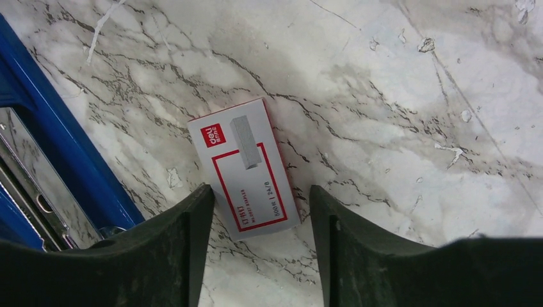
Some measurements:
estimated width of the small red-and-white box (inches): 1.5
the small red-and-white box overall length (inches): 2.7
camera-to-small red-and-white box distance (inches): 5.3
